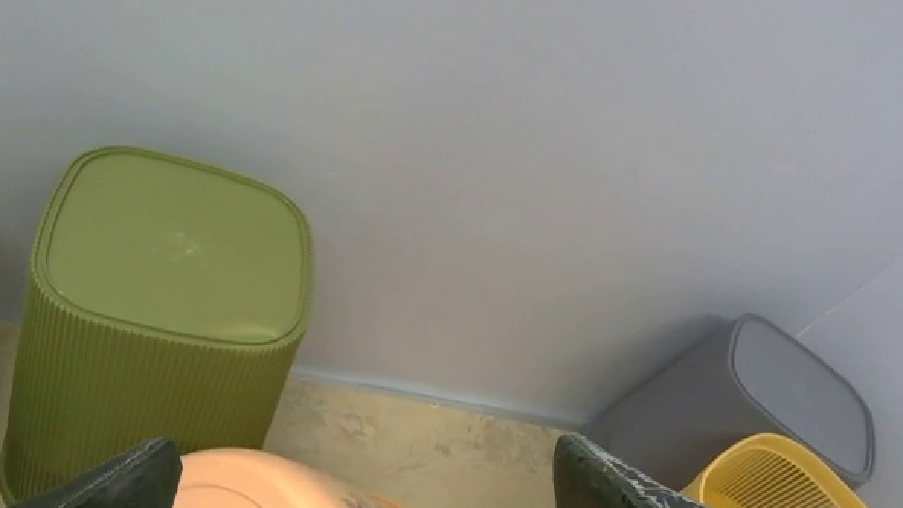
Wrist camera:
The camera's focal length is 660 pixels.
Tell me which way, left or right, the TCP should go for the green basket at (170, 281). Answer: left
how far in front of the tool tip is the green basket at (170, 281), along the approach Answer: 26.5 cm
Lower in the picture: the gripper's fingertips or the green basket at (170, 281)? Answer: the gripper's fingertips
